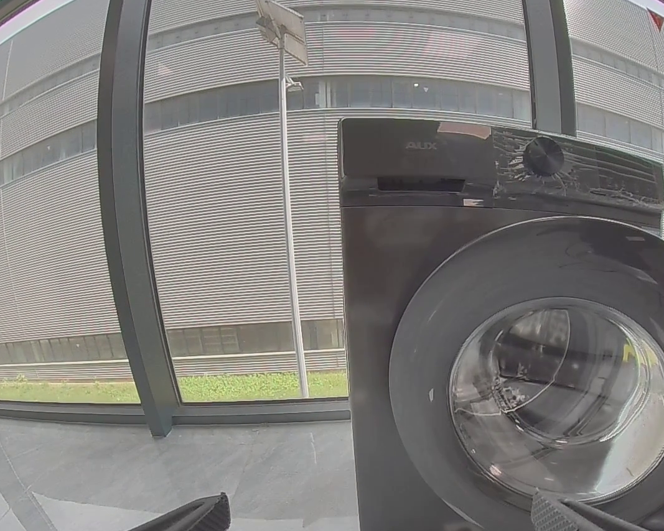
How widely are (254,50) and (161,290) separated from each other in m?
0.910

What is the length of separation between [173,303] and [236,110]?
718mm

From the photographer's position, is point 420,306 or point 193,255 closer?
point 420,306

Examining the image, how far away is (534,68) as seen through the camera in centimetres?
98.9

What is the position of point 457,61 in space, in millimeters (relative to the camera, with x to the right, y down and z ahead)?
(410, -735, 1019)

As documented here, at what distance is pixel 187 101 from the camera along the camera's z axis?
107.9 cm

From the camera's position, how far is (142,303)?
1.075 meters

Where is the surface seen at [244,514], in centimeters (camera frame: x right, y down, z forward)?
(-25.1, 63.1, 67.5)

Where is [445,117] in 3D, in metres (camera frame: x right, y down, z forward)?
(0.368, -0.519, 1.041)

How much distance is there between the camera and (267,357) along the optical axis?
1174mm

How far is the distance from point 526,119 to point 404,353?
1.086m

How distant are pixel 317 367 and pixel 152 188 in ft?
2.938

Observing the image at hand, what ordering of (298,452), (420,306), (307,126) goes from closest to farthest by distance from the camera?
(420,306) < (298,452) < (307,126)

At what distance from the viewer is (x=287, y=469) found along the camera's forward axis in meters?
0.856

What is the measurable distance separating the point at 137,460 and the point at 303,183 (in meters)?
1.113

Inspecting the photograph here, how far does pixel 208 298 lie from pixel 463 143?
1008 millimetres

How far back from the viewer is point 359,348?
0.461m

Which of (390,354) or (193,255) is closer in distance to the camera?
(390,354)

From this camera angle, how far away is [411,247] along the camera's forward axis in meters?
0.440

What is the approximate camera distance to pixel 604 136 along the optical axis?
0.959 metres

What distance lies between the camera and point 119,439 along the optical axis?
1.039m

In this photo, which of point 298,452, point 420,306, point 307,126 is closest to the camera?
point 420,306

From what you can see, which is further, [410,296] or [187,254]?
[187,254]
